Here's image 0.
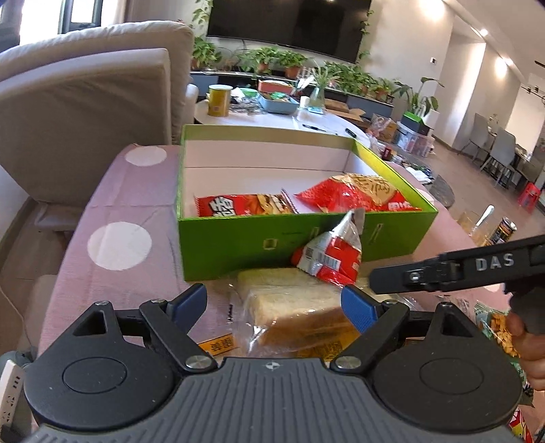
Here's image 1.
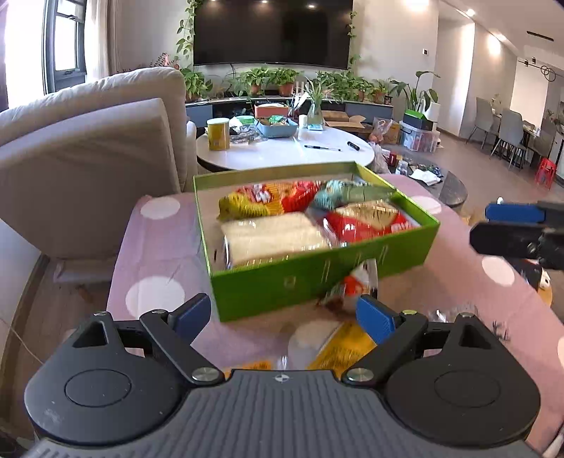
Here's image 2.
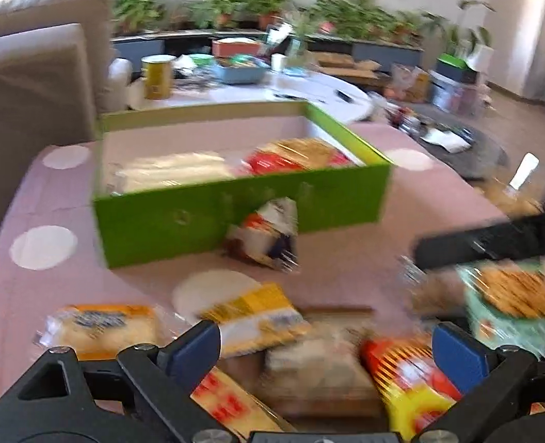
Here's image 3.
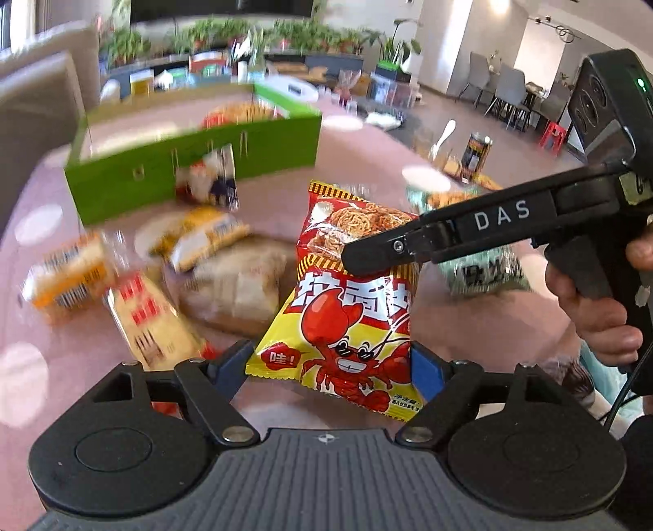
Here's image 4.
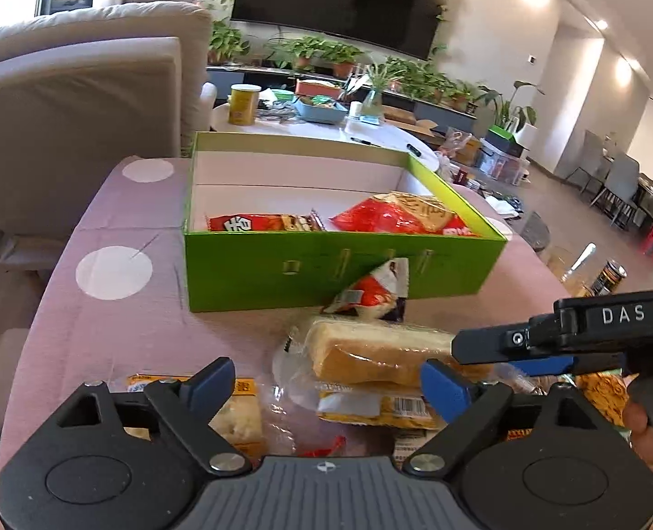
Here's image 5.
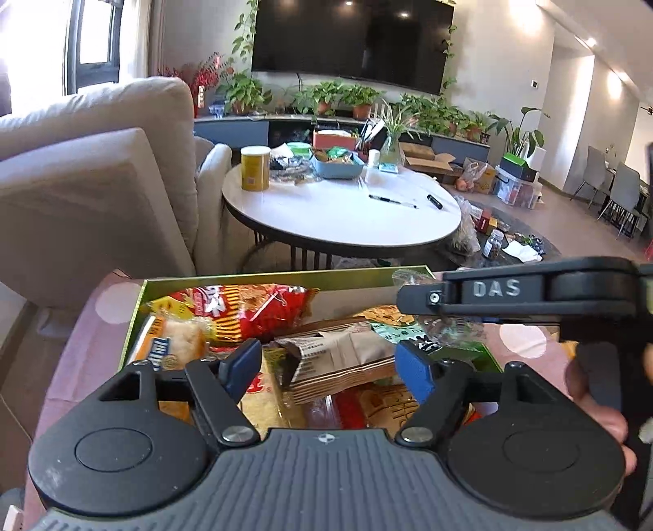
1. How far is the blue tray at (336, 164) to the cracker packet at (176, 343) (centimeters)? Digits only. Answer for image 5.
84.9
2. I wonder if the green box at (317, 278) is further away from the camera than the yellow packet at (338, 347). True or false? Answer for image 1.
True
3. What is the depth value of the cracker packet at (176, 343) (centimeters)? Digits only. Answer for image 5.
16.5
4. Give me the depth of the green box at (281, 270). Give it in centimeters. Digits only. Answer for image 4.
22.8
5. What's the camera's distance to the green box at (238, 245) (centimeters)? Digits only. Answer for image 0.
19.4
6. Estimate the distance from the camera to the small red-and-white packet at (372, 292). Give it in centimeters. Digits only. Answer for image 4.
22.9
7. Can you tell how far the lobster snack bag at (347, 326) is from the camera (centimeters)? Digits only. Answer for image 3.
13.1
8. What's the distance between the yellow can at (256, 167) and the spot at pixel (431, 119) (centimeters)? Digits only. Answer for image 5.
204.6
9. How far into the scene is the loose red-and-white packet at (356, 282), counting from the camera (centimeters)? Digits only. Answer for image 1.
24.2
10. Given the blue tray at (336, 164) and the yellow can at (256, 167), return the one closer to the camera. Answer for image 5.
yellow can
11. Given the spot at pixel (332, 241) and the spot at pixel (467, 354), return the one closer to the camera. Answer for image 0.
spot at pixel (467, 354)
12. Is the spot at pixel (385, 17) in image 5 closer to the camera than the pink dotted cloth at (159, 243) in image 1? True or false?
False
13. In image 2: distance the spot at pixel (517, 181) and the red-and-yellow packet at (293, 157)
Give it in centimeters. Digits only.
43.3
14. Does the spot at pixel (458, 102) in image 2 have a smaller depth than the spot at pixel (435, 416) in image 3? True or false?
False
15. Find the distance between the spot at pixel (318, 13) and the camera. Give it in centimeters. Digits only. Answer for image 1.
189.3
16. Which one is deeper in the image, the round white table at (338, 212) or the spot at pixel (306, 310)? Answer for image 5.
round white table at (338, 212)
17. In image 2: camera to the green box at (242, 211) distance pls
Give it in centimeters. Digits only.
32.5
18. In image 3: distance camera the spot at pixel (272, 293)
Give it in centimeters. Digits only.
18.5
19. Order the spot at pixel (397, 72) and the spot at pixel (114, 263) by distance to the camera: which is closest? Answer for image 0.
spot at pixel (114, 263)
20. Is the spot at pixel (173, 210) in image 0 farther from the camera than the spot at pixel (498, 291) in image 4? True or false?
False
